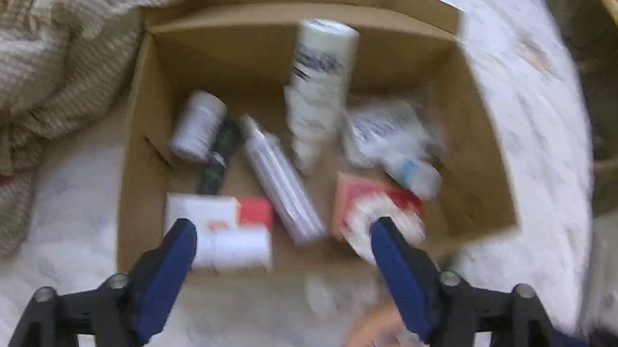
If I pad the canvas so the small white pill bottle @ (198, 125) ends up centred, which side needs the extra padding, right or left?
left
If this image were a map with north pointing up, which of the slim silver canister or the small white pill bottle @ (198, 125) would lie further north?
the small white pill bottle
